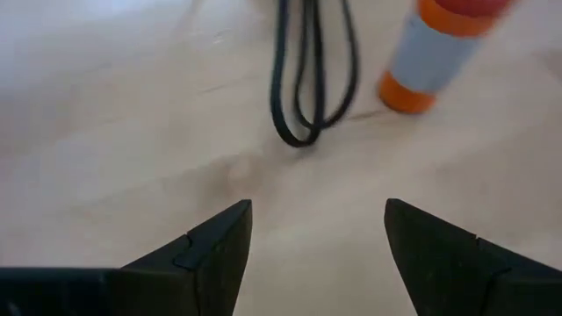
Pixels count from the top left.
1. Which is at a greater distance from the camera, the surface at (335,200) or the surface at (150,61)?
surface at (150,61)
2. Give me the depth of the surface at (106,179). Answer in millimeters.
159
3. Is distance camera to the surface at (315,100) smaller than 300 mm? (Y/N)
Y.
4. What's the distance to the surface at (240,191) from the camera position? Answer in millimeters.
153
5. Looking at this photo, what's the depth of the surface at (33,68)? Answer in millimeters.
195
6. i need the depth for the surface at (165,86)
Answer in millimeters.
185
